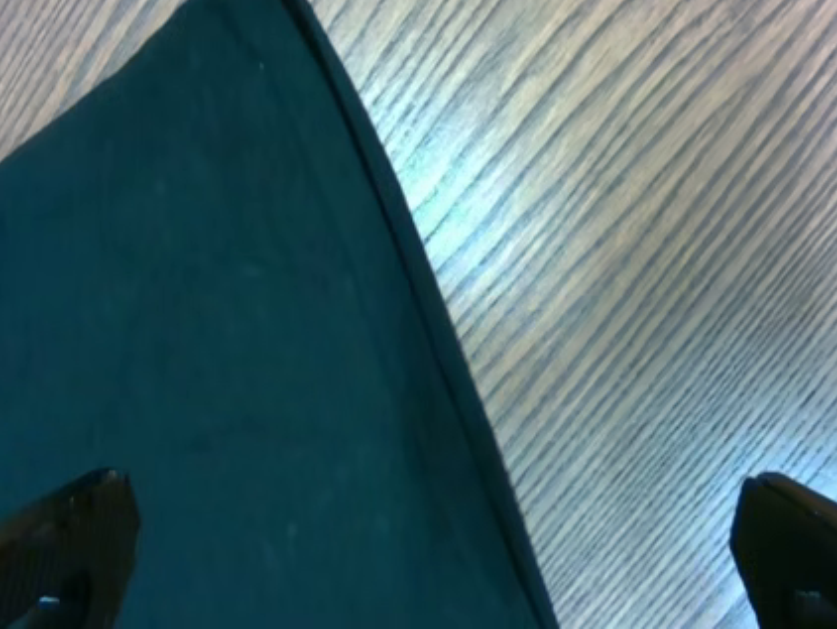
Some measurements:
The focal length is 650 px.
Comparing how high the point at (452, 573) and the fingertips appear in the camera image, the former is lower.
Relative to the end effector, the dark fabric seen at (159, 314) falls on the left.
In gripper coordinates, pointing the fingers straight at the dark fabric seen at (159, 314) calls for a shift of 0.098 m to the left and 0.037 m down.
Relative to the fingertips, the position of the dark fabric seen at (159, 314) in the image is higher.
